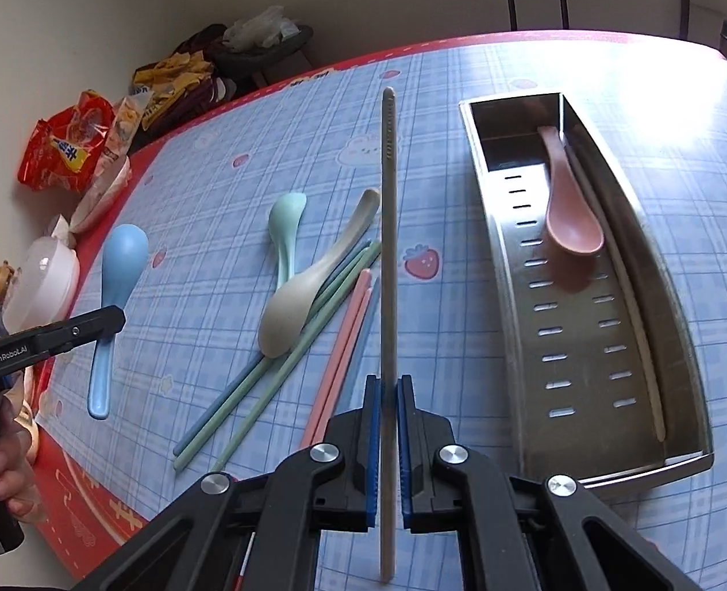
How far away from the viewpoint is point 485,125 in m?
0.261

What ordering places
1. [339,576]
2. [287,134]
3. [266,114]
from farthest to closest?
[266,114] > [287,134] > [339,576]

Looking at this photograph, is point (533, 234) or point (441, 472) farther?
point (533, 234)

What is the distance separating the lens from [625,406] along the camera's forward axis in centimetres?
14.4

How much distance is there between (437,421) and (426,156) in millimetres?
256

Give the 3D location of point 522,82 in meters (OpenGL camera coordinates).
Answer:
(0.170, 0.234, -0.307)

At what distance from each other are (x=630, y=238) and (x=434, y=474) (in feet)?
0.602

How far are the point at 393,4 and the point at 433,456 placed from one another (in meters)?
1.269

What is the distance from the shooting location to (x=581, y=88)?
0.274 meters

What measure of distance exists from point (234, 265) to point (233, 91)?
809 millimetres

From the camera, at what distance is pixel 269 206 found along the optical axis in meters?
0.337

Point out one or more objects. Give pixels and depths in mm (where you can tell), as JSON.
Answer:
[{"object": "steel tray", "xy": [670, 314], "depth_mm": 125}, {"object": "beige chopstick", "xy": [387, 280]}]

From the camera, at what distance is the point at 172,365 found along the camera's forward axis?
0.282 meters

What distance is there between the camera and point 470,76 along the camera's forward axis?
340 mm

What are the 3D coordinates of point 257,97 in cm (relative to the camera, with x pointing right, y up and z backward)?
(-19.0, 34.3, -52.9)

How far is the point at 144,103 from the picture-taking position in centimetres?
75.4

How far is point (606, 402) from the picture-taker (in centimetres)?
15.0

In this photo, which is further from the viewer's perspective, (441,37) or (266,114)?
(441,37)
